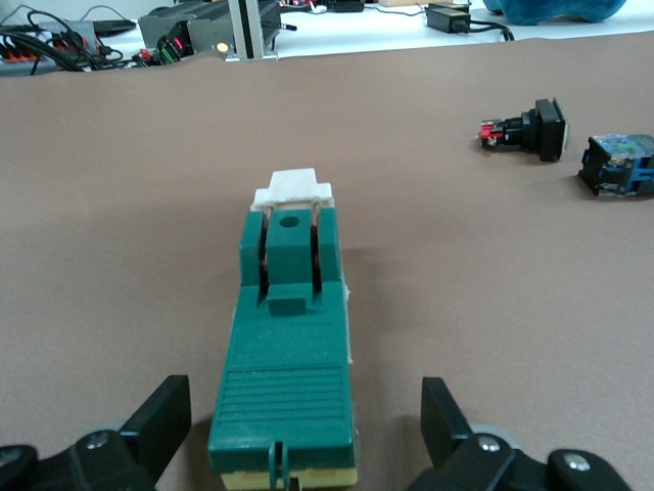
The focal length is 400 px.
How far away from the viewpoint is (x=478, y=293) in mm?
199

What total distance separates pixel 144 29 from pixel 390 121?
595 millimetres

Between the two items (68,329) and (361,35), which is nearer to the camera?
(68,329)

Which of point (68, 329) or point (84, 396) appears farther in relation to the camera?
point (68, 329)

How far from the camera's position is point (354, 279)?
210 mm

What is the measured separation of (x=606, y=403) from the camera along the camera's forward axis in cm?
15.0

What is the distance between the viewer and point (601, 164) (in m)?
0.259

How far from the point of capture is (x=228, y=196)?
286mm

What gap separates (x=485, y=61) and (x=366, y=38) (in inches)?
11.17

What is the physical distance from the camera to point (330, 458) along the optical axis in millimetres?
114

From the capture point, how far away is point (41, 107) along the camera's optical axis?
477mm

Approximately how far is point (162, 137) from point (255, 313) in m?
0.297

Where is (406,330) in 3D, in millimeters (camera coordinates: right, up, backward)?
(35, -37, -182)

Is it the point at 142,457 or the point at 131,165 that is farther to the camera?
the point at 131,165

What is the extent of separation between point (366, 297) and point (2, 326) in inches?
7.18

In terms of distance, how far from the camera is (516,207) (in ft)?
0.847

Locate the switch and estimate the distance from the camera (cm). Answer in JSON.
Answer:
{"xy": [291, 349], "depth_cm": 13.6}

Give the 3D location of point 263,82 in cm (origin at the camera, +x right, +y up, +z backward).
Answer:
(-8.7, 21.7, -51.2)
